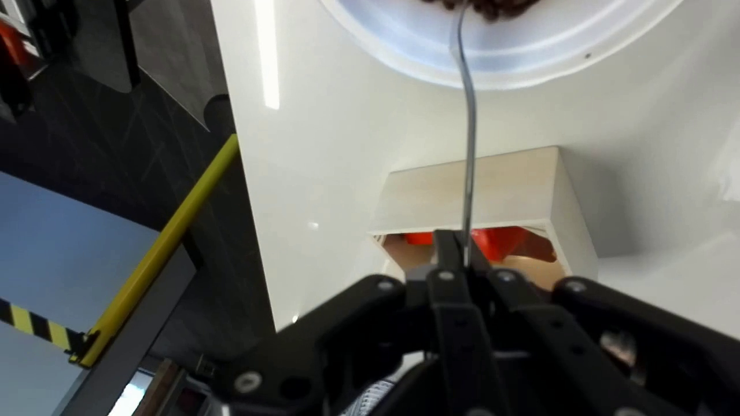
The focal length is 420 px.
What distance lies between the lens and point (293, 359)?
9.1 cm

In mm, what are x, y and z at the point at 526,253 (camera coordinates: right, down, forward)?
(129, 38, 349)

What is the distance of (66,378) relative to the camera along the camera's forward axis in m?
2.419

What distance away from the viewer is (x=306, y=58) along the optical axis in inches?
11.21

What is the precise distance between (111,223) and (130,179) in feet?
2.006

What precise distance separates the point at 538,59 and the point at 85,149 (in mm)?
2912

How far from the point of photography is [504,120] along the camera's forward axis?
27.0cm

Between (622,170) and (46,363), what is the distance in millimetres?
3084

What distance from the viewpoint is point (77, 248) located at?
2.894 metres

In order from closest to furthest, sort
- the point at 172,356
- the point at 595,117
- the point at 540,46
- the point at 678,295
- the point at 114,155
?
the point at 540,46
the point at 595,117
the point at 678,295
the point at 114,155
the point at 172,356

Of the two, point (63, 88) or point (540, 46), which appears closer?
point (540, 46)

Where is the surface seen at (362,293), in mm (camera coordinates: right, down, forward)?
(-2, 23, 116)

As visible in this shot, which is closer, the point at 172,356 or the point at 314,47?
the point at 314,47

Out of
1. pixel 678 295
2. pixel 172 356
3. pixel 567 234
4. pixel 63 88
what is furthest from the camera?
pixel 172 356

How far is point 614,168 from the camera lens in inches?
10.73

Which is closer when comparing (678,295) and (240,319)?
(678,295)

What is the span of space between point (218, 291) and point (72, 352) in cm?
272.3

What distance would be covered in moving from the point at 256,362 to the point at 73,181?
3.518m

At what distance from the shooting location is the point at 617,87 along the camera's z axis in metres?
0.230

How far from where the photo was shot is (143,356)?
10.338ft

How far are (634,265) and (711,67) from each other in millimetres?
186

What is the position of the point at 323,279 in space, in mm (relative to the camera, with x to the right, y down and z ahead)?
(-63, 97, 577)

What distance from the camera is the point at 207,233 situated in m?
2.948
